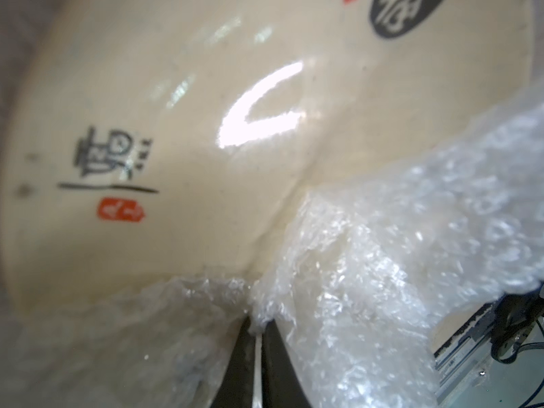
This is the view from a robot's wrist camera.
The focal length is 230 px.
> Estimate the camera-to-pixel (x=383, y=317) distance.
11.7 cm.
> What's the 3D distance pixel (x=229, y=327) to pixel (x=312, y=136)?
7.4 cm.
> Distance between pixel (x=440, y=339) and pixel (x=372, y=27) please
24.2 cm.
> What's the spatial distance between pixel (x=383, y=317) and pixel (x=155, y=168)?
12.0 cm.
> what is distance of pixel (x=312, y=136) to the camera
7.8 cm.
